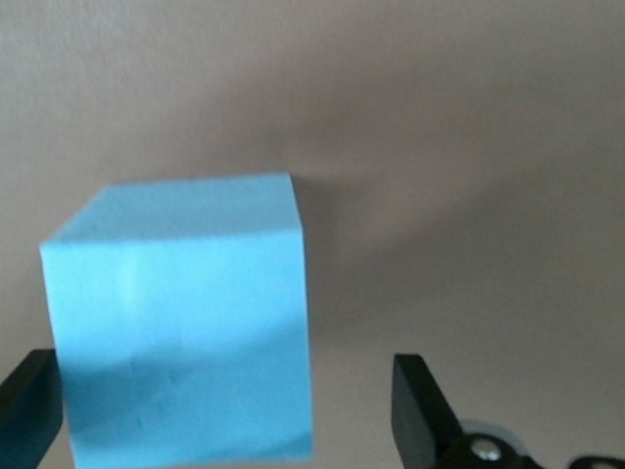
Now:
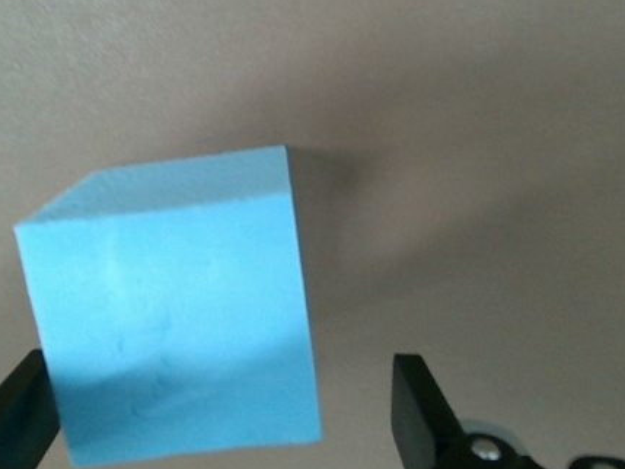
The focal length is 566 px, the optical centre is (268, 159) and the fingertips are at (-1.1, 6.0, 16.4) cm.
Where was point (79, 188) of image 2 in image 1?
[95, 207]
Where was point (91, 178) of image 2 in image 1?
[104, 195]
